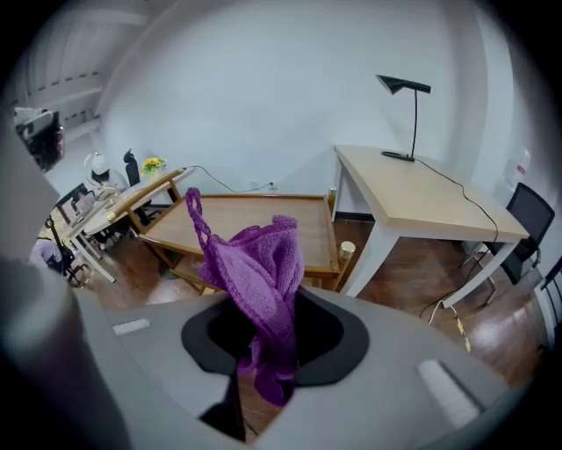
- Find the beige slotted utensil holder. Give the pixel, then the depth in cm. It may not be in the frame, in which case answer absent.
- absent
